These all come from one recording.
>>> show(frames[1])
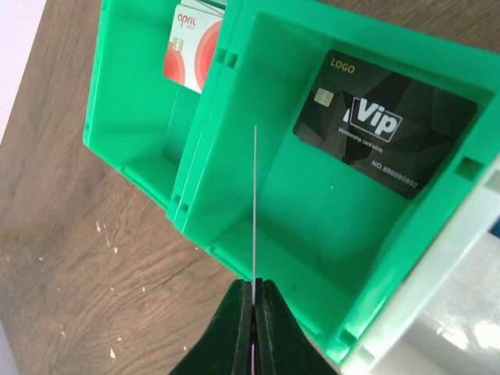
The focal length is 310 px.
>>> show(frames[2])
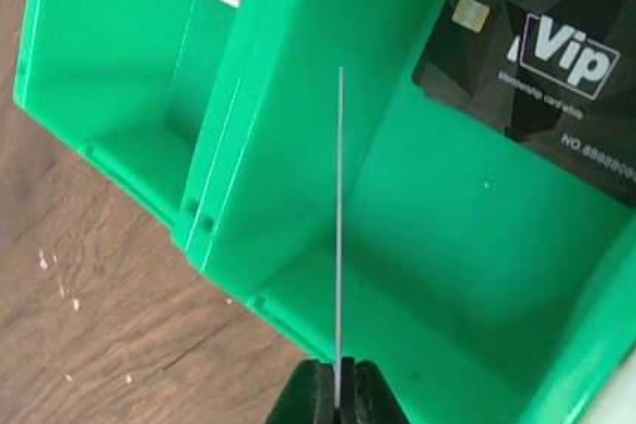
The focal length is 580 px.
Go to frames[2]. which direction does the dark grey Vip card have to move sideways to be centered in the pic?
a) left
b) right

a

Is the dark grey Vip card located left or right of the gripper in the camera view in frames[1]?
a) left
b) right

b

